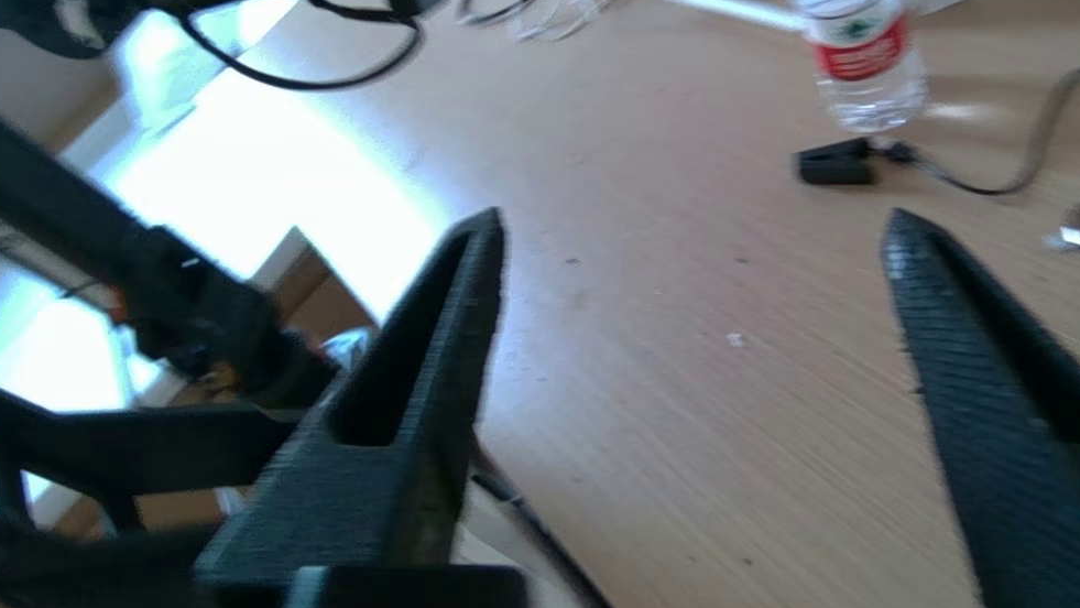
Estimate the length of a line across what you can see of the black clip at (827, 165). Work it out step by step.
Physical size ≈ 5.0 cm
Opposite edges: (797, 169), (868, 160)
Size in the image = √((868 - 797)² + (169 - 160)²) = 72 px
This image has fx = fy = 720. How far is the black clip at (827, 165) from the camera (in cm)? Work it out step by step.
Distance from the camera = focal length · physical size / size in the image = 720 · 5.0 / 72 = 50.0 cm
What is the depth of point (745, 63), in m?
0.63
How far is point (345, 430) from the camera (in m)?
0.08
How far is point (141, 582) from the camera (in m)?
0.40
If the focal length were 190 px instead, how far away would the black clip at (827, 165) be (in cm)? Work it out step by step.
Distance from the camera = focal length · physical size / size in the image = 190 · 5.0 / 72 = 13.2 cm
